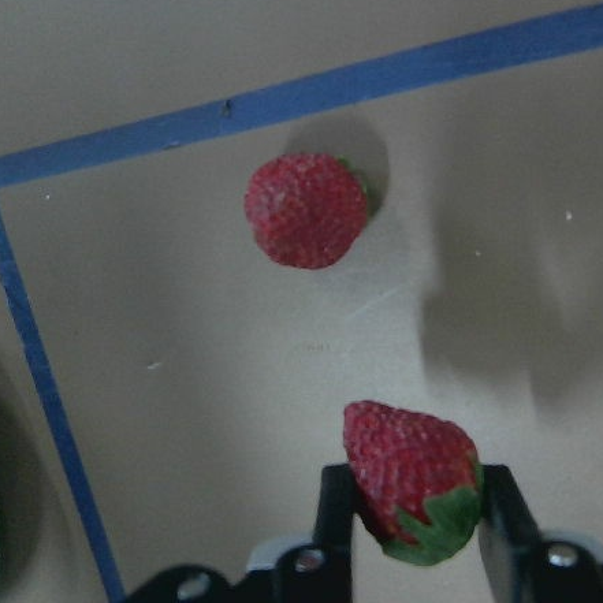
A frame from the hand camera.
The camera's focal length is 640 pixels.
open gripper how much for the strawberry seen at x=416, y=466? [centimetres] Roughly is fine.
3
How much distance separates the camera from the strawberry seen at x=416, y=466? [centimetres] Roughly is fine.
14
